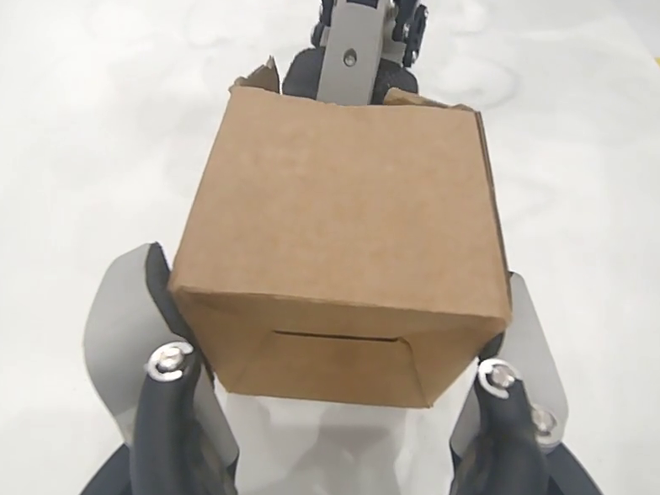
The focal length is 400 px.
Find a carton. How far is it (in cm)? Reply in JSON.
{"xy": [342, 228], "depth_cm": 9.9}
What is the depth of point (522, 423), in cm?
7.8
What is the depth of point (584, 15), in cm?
34.9
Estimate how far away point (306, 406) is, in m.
0.16
